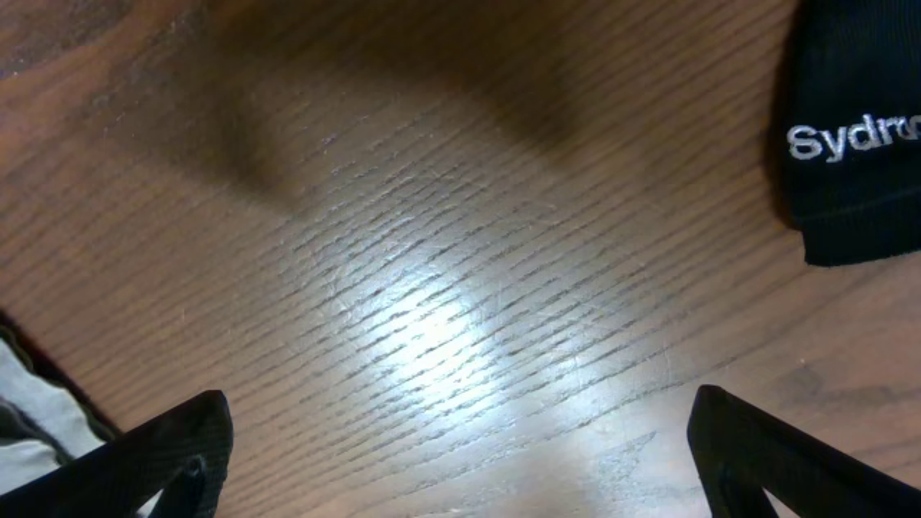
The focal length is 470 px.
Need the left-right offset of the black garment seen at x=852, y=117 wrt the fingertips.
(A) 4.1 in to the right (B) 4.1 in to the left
(A) 4.1 in to the right
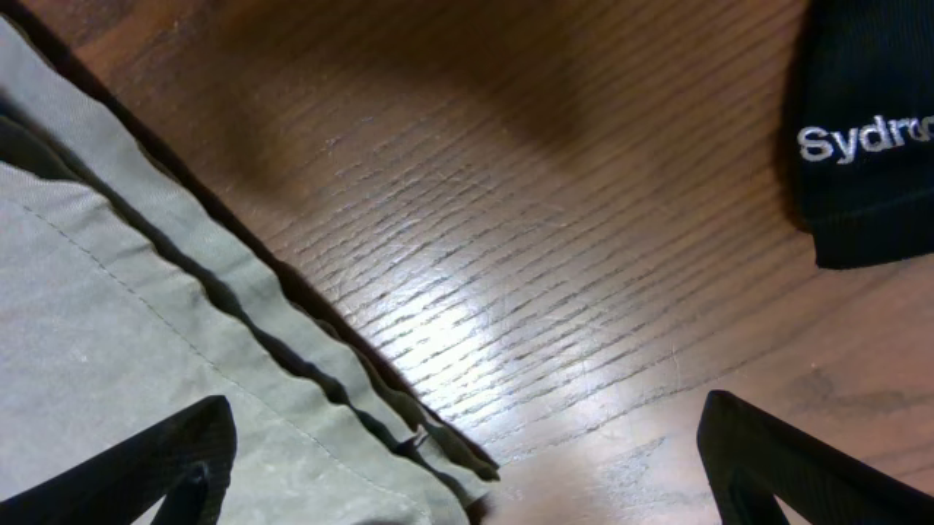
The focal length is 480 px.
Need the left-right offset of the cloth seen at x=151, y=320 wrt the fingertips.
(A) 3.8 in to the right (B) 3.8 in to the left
(B) 3.8 in to the left
